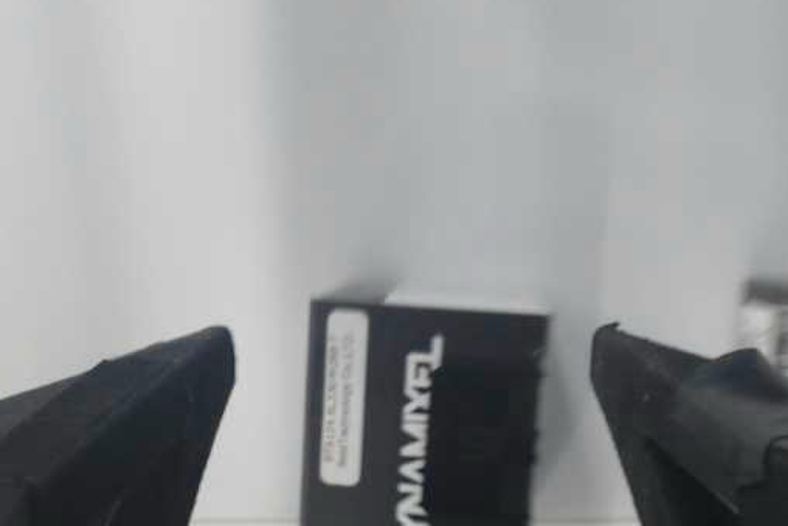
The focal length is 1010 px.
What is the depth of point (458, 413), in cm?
20.0
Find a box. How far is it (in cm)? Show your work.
Location: (421, 393)
Edge pixels: (306, 436), (532, 454)
Span in pixels = √((532 − 306)² + (454 − 436)²) = 227 px
Real span ≈ 4.5 cm
Distance = focal length × real span ÷ span in pixels = 1010 × 4.5 ÷ 227 = 20.0 cm
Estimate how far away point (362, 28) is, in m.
0.24
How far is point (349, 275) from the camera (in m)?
0.25
